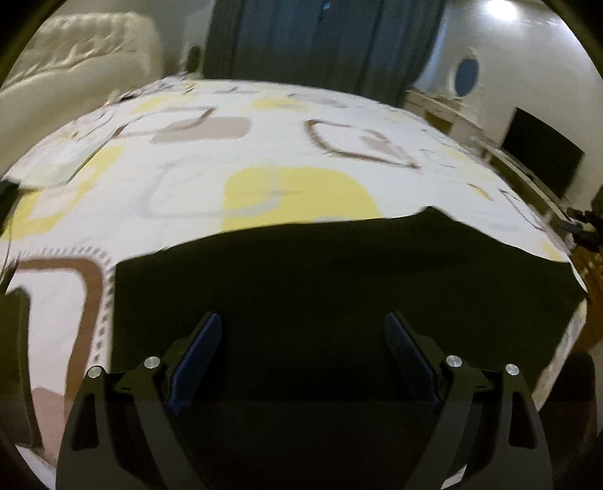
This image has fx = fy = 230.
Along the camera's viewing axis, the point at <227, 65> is 2.04 m out.
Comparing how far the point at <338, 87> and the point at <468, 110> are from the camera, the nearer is the point at <468, 110>.
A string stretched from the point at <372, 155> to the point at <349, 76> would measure 2.91 m.
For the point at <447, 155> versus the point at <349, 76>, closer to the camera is the point at <447, 155>.
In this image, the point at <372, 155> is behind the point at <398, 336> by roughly 0.33 m.
